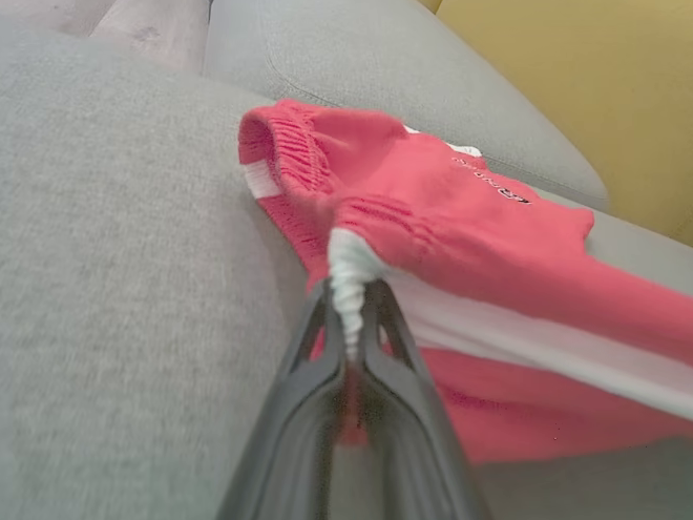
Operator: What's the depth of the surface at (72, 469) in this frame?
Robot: 125 millimeters
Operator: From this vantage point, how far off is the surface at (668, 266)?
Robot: 431 millimeters
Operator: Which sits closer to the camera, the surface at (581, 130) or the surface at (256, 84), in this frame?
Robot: the surface at (256, 84)
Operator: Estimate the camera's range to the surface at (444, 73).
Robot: 729 millimeters
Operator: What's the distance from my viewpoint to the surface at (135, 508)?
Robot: 125 millimeters
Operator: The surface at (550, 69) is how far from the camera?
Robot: 1003 millimeters
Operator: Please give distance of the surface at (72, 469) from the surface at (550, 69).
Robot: 1084 millimeters
